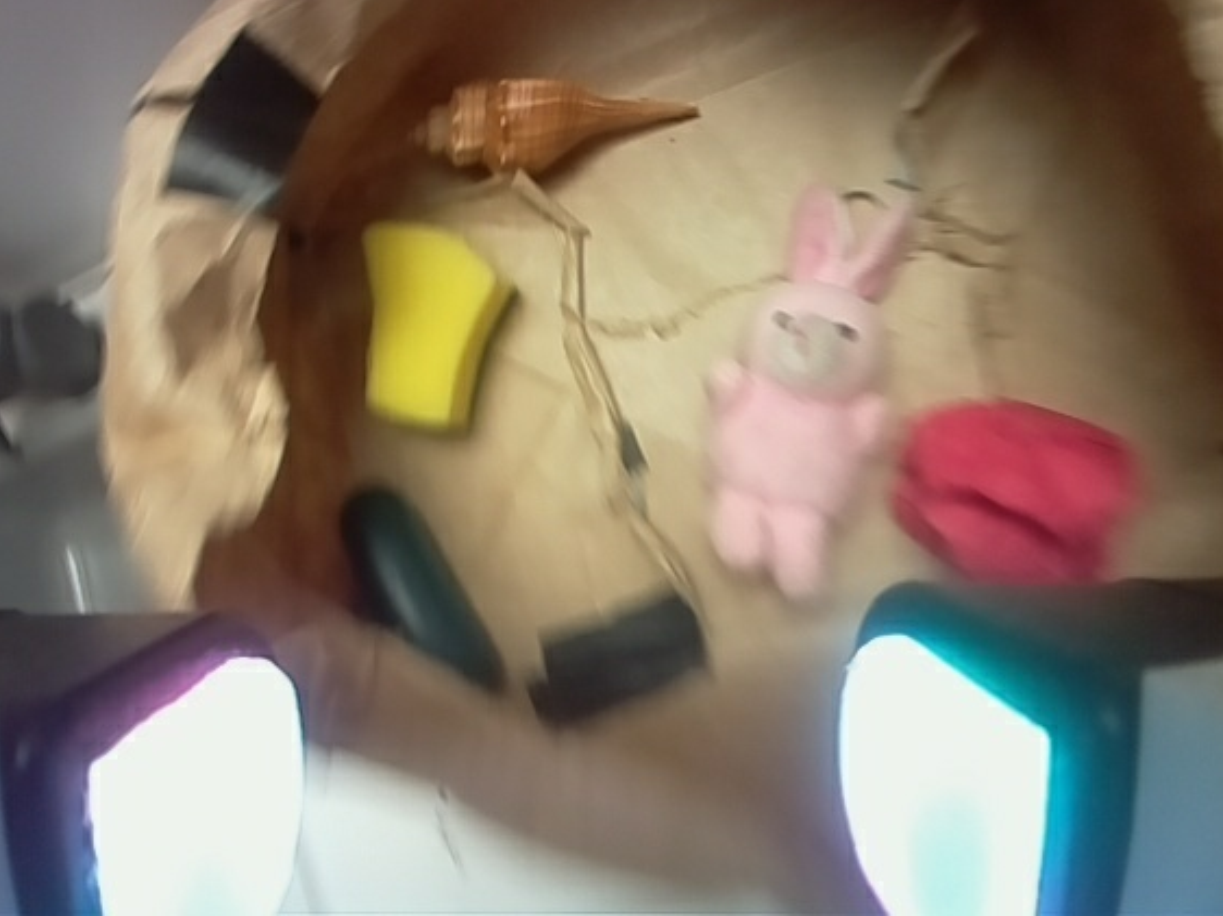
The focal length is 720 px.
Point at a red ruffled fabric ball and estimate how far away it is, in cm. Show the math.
Location: (1017, 488)
Edge pixels: (899, 471), (1125, 516)
Size in pixels = √((1125 - 899)² + (516 - 471)²) = 230 px
Physical size ≈ 4.7 cm
Depth = focal length × physical size / size in pixels = 720 × 4.7 / 230 = 14.7 cm
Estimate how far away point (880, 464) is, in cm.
18.8
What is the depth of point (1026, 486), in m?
0.148
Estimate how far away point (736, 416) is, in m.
0.186
